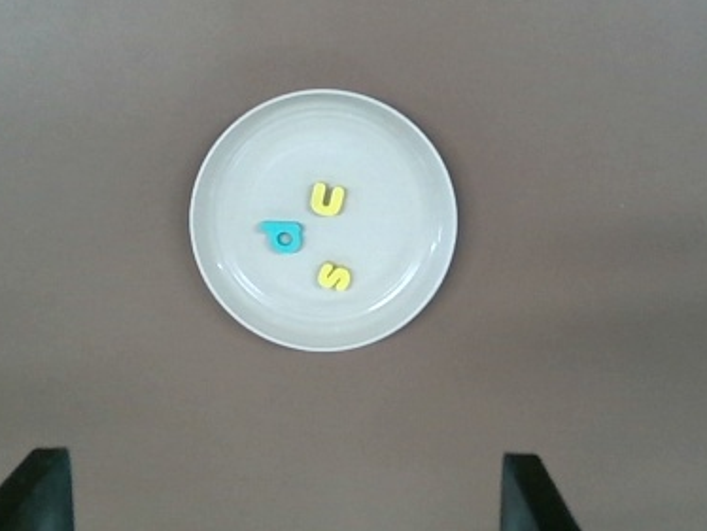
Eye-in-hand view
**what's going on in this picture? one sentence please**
a pale round plate with two yellow letter-shaped pieces and one blue one sits on a plain brownish surface, with two dark gripper tips at the bottom edge.

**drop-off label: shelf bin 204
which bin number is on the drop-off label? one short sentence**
the label says shelf bin 204.

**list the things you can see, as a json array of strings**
["pale round plate", "yellow u-shaped piece", "blue letter-shaped piece with a round hole", "yellow s-shaped piece", "brownish surface", "two dark gripper tips"]

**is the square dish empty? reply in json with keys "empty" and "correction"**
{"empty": false, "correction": "the dish is round, not square"}

**if the hand moves 80 cm straight ahead, does it still fall short of the beige plate at (394, 165)**
no

**In order to align with the beige plate at (394, 165), should the arm translate left or right?**
right

